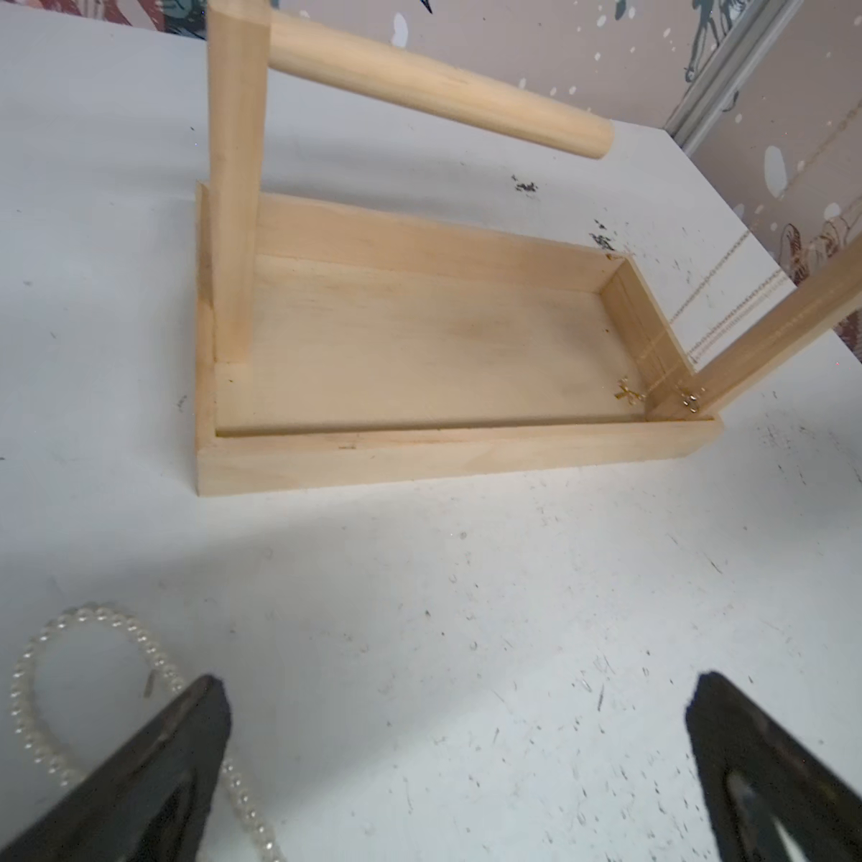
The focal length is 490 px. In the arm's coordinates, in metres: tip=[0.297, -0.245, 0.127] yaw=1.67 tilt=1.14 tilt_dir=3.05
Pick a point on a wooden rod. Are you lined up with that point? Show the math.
Wooden rod: pixel (313, 52)
Spot straight below the gripper: (340, 747)
Error right in the image ≈ -0.058 m
Error up in the image ≈ 0.152 m
Image right, in the arm's axes = (cos(yaw), sin(yaw)) = (cos(1.67), sin(1.67)) = (-0.099, 0.995)
Image up, in the arm's axes = (-sin(yaw), cos(yaw)) = (-0.995, -0.099)
Move = error right × image right + error up × image up = -0.058 × (-0.099, 0.995) + 0.152 × (-0.995, -0.099) = (-0.145, -0.073) m
New position = tip + move = (0.297, -0.245) + (-0.145, -0.073) = (0.152, -0.318) m
Length of the move = √((-0.145)² + (-0.073)²) = 0.162 m
Lined up (within 0.02 m)? 0.162 ≥ 0.02, so no
